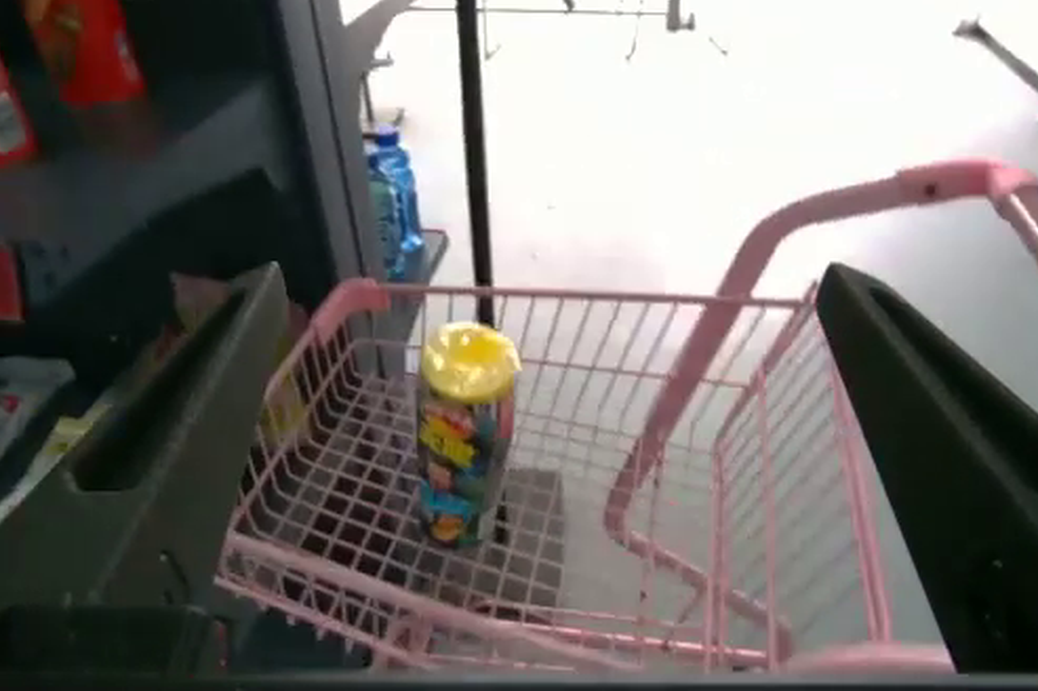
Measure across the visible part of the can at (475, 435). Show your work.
Physical span ≈ 7.2 cm
Edges: (417, 430), (511, 439)
Span in pixels = √((511 − 417)² + (439 − 430)²) = 94 px
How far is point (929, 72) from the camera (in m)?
2.99
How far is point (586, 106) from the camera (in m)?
2.94
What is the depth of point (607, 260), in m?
2.12
